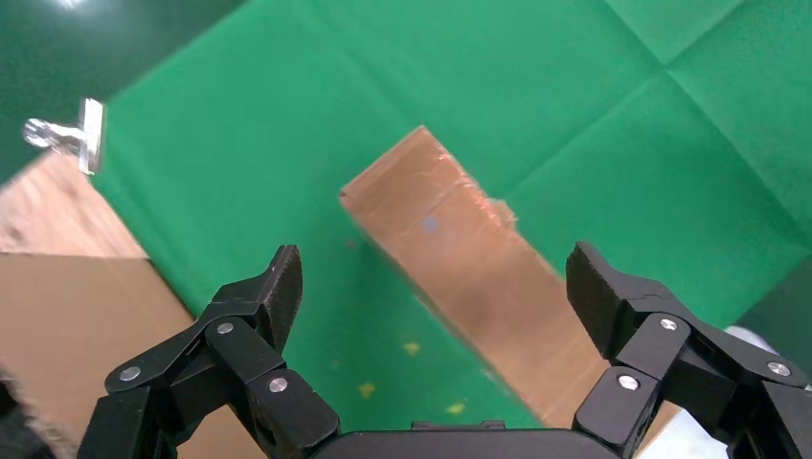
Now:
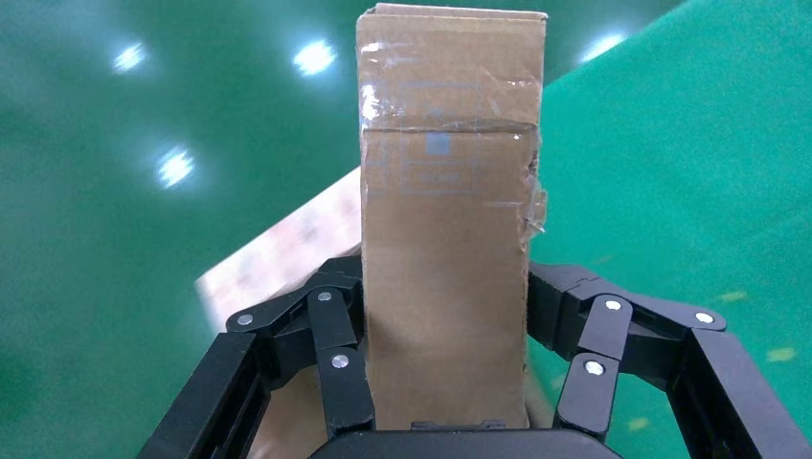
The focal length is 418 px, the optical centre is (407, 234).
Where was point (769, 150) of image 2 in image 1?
[518, 96]
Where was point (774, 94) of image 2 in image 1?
[518, 26]
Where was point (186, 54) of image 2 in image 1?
out of view
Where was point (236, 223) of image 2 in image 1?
out of view
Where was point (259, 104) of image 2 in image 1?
out of view
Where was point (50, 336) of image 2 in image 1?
out of view
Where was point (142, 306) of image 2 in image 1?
out of view
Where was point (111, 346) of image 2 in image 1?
out of view
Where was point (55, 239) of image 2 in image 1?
out of view
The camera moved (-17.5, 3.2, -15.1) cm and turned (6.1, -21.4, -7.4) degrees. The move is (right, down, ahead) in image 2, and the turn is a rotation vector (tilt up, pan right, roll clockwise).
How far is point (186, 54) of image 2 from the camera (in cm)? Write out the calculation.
In image 1: out of view, so can't triangulate
Depth by eye ≈ 74.3 cm
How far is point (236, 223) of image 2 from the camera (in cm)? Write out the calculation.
In image 1: out of view, so can't triangulate
Depth by eye ≈ 67.9 cm
